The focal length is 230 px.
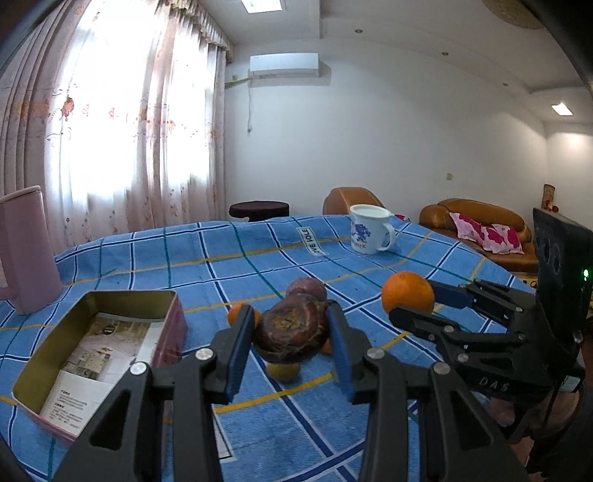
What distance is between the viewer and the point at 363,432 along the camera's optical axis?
12.5 cm

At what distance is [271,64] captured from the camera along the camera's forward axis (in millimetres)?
1889

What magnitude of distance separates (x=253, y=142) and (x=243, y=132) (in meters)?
0.180

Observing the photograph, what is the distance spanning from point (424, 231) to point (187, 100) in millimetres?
2054

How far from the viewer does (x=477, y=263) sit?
13.25 inches

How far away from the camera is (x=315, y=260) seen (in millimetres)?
455

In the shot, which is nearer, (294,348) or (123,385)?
(123,385)

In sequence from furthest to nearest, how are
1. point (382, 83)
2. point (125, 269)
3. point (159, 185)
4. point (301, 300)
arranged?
1. point (382, 83)
2. point (159, 185)
3. point (125, 269)
4. point (301, 300)

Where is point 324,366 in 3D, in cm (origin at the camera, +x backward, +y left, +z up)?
(-19.9, -3.3, -11.0)

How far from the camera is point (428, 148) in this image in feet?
7.268

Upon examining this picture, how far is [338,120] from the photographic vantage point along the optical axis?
2.231 meters

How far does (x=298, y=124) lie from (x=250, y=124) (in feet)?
1.823

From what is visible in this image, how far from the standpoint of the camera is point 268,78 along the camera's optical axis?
82.51 inches

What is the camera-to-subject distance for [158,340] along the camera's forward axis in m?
0.156

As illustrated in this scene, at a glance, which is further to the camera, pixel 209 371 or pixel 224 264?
pixel 224 264

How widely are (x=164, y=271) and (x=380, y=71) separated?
3.070m

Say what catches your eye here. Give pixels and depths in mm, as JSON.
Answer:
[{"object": "white wall", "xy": [407, 147], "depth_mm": 2252}, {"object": "air conditioner", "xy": [283, 65], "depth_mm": 1889}, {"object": "brown leather sofa", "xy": [478, 219], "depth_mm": 2013}]

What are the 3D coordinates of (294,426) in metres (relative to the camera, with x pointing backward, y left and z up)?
(-0.135, -0.003, -0.130)
